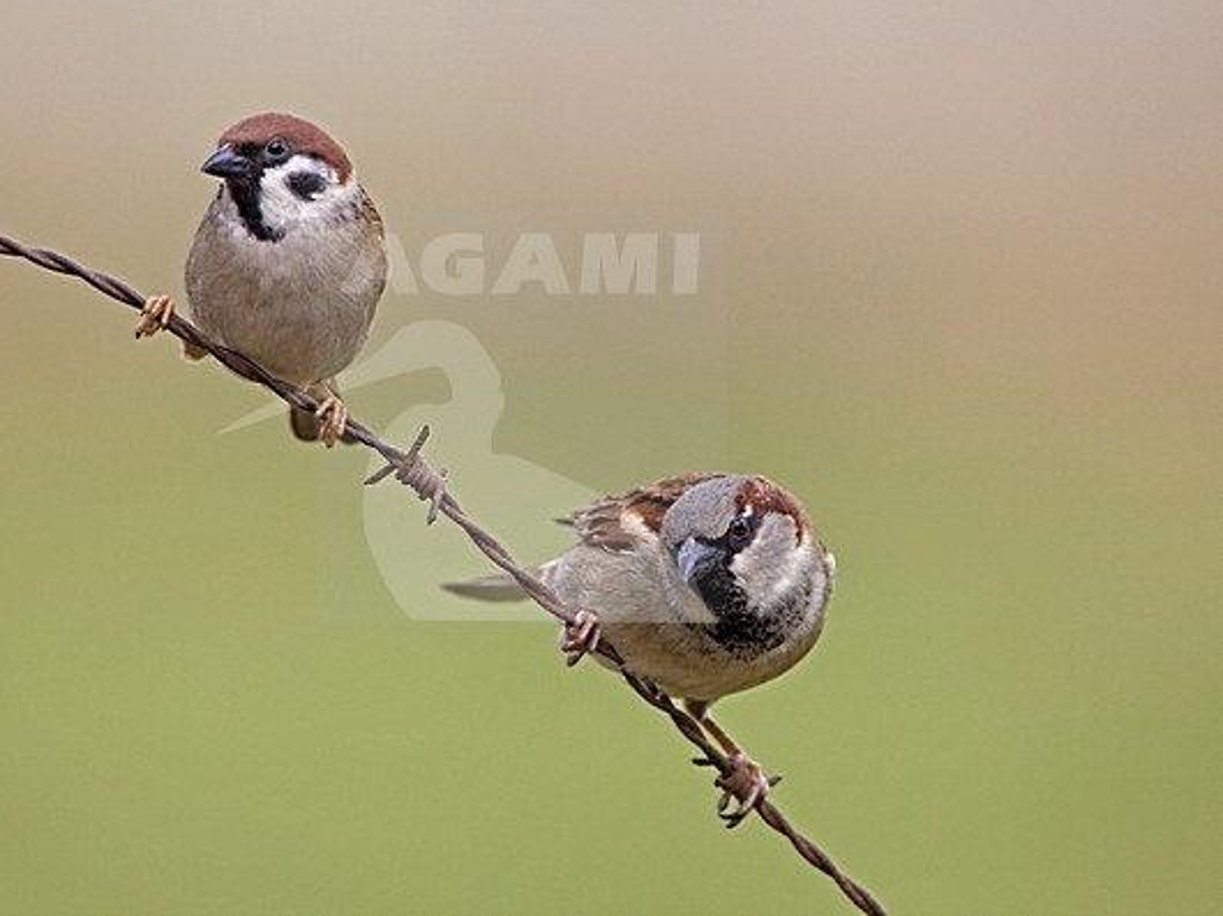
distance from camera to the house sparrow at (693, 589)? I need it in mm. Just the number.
446

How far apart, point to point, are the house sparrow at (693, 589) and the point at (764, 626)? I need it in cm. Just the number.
1.5

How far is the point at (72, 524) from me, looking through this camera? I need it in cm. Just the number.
54.1

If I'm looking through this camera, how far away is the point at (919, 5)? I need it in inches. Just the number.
21.5

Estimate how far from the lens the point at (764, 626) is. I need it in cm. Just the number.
44.8

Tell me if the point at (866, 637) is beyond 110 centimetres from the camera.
no

